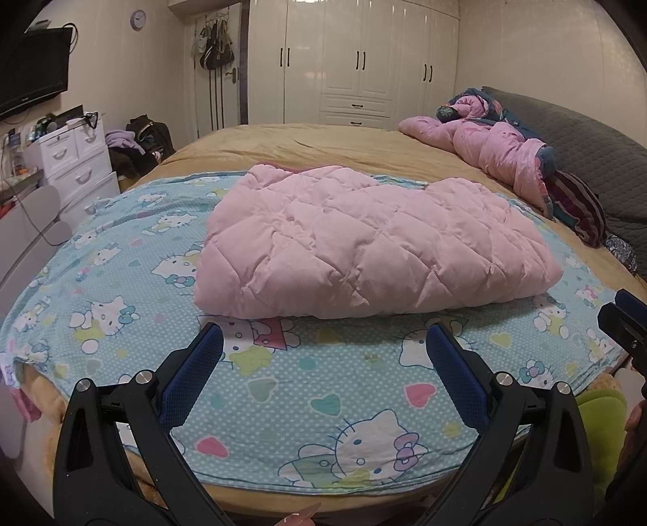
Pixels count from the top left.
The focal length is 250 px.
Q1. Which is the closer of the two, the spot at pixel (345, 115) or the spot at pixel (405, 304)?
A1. the spot at pixel (405, 304)

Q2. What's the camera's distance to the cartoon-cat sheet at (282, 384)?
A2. about 22.7 centimeters

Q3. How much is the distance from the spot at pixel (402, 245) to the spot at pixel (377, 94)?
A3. about 272.4 centimeters

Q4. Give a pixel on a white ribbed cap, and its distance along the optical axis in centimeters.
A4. not in this picture

